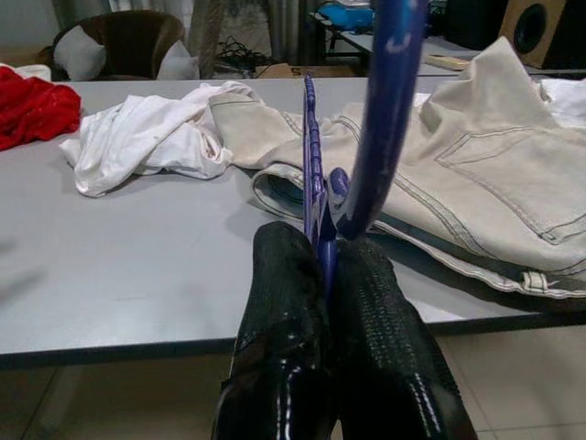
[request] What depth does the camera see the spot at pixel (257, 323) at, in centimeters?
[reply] 6.2 centimeters, roughly.
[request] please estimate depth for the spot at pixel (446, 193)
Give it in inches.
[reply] The camera is 11.7 inches from the spot at pixel (446, 193).
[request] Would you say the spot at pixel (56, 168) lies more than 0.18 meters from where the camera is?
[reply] yes
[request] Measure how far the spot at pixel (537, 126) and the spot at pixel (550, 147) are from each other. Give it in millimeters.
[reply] 52 millimeters
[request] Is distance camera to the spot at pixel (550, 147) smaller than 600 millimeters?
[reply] yes
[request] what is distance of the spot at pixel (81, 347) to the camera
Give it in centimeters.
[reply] 22.7 centimeters from the camera.
